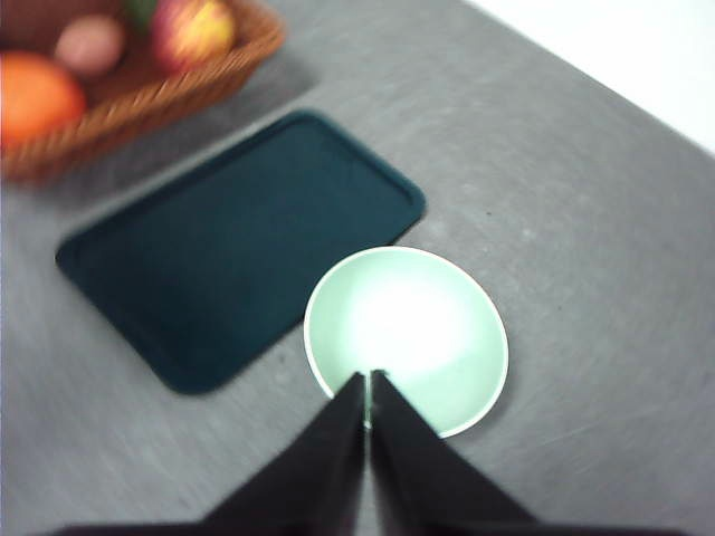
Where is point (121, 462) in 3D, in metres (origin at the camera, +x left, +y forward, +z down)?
(0.148, 0.306, 0.118)

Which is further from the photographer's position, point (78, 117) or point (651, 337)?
point (651, 337)

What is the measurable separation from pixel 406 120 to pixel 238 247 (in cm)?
23.2

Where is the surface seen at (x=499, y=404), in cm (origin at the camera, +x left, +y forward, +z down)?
(-9.9, 37.7, 10.3)

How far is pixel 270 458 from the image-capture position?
325 mm

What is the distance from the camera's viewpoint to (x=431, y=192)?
18.66 inches

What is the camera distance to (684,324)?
450mm

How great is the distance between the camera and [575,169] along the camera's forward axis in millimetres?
533

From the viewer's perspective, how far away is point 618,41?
0.59 m

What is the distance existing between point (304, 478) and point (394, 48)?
1.905 ft

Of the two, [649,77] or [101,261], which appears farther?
[649,77]

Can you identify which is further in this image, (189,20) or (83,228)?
(189,20)

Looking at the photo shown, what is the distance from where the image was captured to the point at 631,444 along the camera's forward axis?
37.9 cm

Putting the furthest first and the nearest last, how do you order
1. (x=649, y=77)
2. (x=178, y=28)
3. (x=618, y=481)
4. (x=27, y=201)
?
(x=649, y=77) > (x=178, y=28) > (x=27, y=201) > (x=618, y=481)

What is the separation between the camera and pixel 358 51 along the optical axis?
56.5cm

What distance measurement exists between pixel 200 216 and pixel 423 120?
10.00 inches

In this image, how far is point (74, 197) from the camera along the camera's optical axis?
0.40m

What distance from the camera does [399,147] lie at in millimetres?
496

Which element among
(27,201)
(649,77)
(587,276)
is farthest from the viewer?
(649,77)

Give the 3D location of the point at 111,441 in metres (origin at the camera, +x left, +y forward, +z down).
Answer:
(0.157, 0.311, 0.107)

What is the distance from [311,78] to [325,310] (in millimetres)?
286

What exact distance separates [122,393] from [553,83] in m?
0.56

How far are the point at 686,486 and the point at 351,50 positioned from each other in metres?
0.51
